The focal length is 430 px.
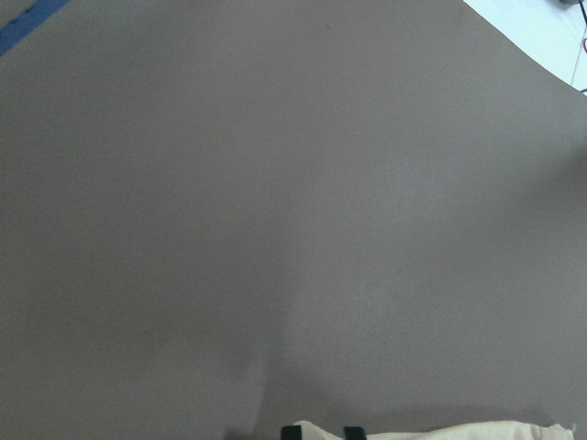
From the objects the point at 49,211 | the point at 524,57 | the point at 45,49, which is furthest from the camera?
the point at 524,57

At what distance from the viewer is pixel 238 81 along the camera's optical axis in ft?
0.80

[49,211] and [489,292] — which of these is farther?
[489,292]

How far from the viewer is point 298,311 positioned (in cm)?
21.7

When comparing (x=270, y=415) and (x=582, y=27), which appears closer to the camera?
(x=270, y=415)

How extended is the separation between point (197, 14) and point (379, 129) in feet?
0.42

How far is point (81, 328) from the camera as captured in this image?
18.0 cm

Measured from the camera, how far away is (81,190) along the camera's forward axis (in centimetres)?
19.6

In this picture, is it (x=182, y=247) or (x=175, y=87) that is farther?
(x=175, y=87)

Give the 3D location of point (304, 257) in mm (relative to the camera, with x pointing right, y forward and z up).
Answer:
(6, 227, -18)

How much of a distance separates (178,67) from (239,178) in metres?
0.07

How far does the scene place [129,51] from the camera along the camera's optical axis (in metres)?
0.23

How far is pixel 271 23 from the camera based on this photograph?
266 mm

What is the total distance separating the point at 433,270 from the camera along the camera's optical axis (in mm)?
255

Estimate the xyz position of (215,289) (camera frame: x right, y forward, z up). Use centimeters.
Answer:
(-3.7, 20.5, -3.2)

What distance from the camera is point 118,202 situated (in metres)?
0.20

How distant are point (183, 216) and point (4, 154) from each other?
82mm

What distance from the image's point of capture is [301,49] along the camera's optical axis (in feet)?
0.88

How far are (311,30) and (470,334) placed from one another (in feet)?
0.70

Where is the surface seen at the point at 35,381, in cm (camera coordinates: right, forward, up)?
(-10.3, 16.8, -6.3)

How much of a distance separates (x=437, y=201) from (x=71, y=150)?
20.9 cm

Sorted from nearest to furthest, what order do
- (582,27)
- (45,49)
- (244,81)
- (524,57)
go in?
(45,49)
(244,81)
(524,57)
(582,27)

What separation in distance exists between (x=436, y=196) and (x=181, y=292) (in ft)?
0.55
